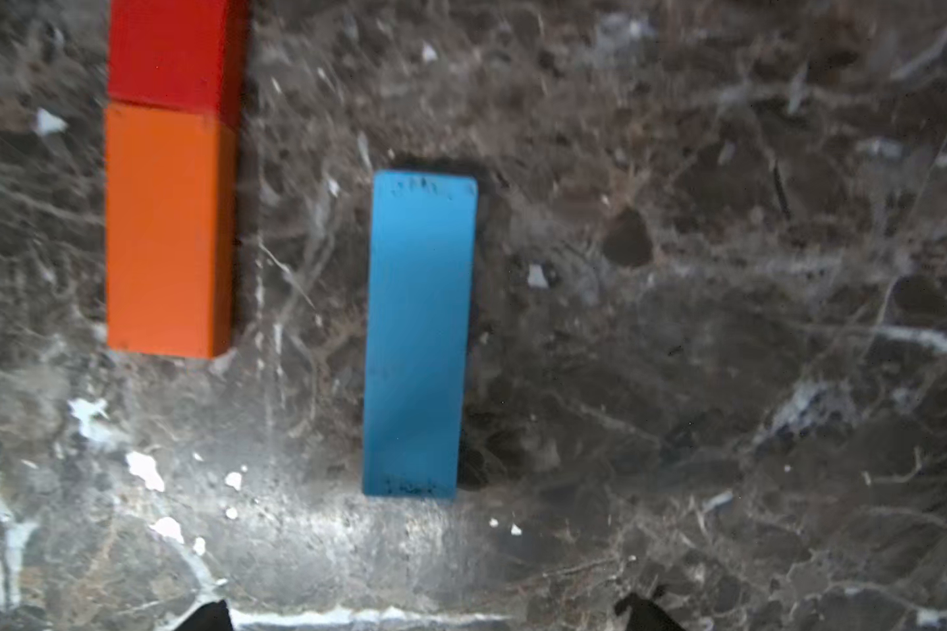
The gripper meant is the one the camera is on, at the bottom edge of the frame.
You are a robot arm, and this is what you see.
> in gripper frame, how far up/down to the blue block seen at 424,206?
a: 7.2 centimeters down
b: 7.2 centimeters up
b
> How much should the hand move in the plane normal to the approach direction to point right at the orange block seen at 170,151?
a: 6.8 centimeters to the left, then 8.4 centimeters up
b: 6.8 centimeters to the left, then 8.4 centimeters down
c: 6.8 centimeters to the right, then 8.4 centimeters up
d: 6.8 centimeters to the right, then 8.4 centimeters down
a
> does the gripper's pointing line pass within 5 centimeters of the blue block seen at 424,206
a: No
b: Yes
a
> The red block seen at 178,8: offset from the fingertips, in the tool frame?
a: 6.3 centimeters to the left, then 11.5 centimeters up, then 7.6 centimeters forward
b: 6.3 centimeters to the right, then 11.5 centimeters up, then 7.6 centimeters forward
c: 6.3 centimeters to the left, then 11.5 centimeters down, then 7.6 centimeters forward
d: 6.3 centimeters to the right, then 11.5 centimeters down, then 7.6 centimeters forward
a
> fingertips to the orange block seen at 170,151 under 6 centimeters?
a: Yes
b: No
b
